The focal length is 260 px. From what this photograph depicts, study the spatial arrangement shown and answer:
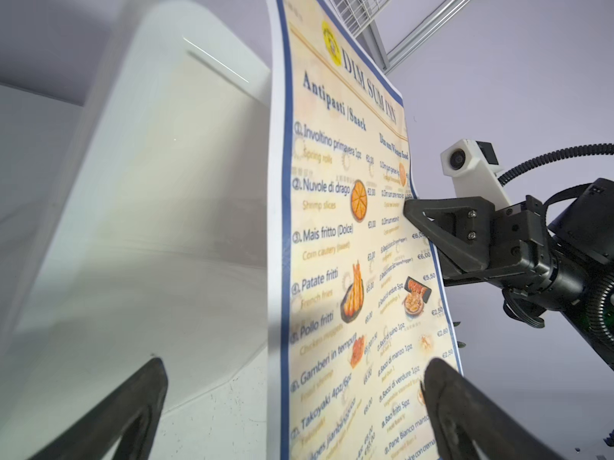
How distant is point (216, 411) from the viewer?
31.0 cm

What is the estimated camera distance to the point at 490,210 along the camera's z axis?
0.24 metres

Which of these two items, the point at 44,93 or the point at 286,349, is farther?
the point at 44,93

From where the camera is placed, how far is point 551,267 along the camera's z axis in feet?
0.80

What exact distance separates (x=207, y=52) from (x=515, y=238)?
252 mm

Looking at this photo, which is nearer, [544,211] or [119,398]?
[119,398]

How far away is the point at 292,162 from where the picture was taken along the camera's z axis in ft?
0.32

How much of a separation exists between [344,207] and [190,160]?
7.5 centimetres

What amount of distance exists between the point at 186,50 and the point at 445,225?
25.9 cm

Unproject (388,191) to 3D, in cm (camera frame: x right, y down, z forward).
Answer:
(5.9, -2.7, 18.8)

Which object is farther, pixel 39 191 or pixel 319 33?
pixel 39 191

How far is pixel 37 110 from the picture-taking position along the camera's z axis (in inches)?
12.23

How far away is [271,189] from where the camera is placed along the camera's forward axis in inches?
3.46

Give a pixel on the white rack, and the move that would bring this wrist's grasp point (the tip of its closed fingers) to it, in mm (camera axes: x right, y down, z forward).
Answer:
(137,199), offset (-53, -58, -14)

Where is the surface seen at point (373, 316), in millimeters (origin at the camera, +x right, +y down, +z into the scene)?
(39, 49, 156)

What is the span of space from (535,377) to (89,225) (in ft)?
2.97

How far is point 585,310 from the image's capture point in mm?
252

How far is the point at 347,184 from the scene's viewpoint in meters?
0.14
